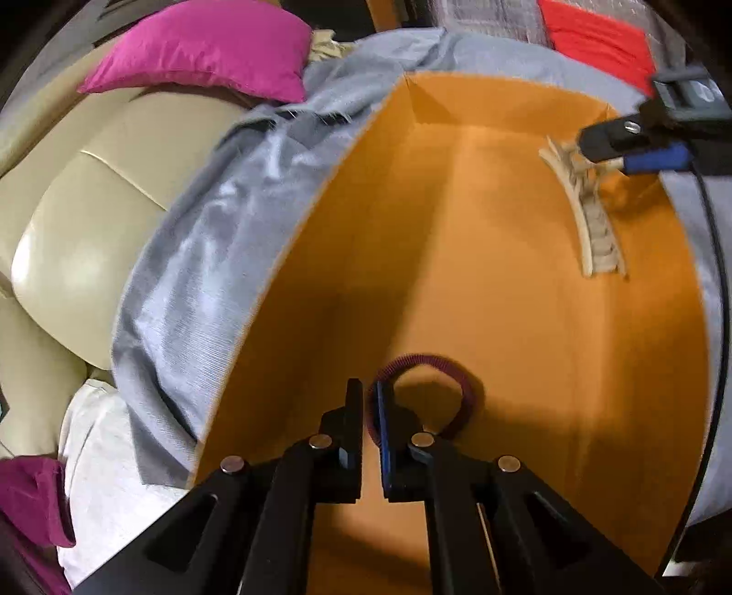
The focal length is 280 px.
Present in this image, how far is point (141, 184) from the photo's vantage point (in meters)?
0.247

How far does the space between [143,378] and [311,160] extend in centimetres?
29.2

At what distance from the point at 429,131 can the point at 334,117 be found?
16.3 cm

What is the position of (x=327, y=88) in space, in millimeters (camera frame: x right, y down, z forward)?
(-57, -349, 327)

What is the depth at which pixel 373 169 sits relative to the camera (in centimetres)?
17.8

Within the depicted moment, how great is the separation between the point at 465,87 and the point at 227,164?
308 mm

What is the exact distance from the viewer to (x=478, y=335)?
13.6 centimetres

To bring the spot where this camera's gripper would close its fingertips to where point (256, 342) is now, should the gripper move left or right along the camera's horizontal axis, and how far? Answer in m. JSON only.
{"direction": "left", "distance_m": 0.048}

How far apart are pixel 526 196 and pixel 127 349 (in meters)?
0.398

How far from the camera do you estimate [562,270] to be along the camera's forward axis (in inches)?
5.25

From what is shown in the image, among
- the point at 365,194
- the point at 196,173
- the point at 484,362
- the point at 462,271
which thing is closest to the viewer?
the point at 484,362

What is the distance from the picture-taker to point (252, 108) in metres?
0.340

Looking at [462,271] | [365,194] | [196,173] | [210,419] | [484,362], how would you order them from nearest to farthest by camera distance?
1. [210,419]
2. [484,362]
3. [462,271]
4. [365,194]
5. [196,173]

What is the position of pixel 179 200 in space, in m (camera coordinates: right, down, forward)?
(-0.232, -0.143, 0.275)

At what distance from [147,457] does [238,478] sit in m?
0.225

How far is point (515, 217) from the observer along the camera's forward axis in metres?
0.157

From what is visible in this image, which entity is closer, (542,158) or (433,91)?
(542,158)

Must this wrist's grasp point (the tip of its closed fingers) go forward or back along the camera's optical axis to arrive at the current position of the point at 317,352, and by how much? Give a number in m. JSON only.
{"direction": "forward", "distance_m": 0.032}

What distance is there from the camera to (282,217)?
0.227m

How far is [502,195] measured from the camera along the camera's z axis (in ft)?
0.550

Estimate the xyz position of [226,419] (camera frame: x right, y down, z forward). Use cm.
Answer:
(-6.0, 4.5, 10.7)

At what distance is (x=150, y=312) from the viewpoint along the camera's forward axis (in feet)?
0.773

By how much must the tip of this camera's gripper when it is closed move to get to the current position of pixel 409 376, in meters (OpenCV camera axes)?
(0.022, -0.004, 0.009)

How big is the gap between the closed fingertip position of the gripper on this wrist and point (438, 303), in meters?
0.061

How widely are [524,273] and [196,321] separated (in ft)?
0.810

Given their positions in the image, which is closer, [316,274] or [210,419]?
[210,419]

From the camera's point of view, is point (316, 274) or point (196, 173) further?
point (196, 173)
